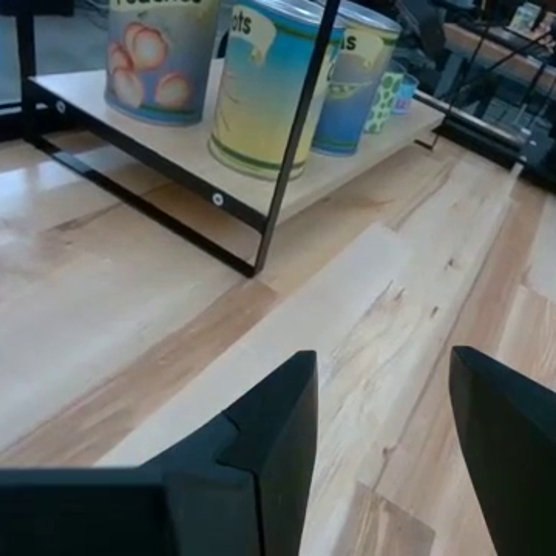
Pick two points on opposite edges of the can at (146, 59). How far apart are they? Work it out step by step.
Physical span: about 6.4 cm
Edges: (106, 58), (208, 63)
Apparent span = sqrt((208 - 106)^2 + (63 - 58)^2) = 102 px
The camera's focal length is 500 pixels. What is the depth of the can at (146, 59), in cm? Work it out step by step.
Distance from the camera = focal length * physical span / apparent span = 500 * 6.4 / 102 = 31.4 cm
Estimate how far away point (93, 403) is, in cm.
21.5
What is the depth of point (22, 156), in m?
0.34
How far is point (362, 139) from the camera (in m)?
0.44
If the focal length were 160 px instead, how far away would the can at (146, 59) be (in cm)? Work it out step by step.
Distance from the camera = focal length * physical span / apparent span = 160 * 6.4 / 102 = 10.0 cm
